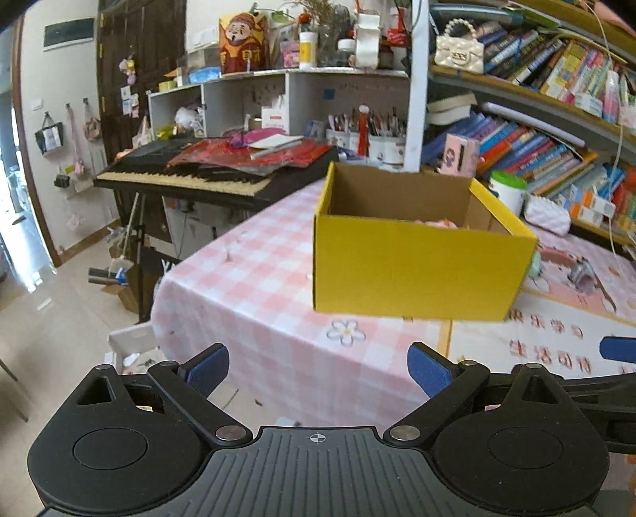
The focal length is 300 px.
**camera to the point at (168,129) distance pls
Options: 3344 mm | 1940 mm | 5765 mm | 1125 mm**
1125 mm

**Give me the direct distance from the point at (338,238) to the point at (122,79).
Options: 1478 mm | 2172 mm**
2172 mm

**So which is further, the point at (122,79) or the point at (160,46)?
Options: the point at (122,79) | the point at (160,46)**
the point at (122,79)

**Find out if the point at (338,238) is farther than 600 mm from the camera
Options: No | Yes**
No

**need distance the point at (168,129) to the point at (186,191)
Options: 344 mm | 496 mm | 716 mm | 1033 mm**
716 mm

